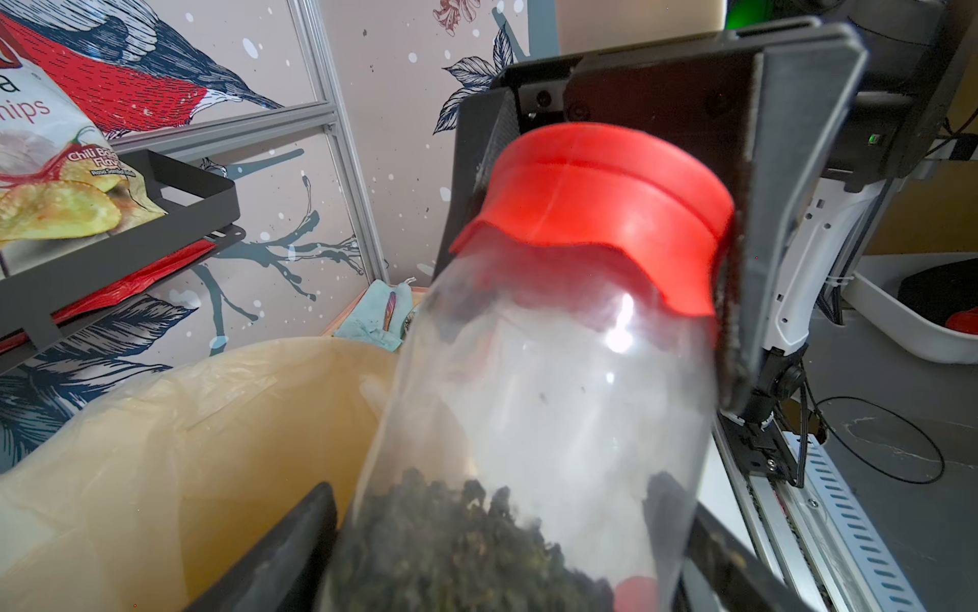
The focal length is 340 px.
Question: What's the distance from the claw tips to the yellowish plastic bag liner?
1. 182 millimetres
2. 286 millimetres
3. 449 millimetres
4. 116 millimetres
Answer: 2. 286 millimetres

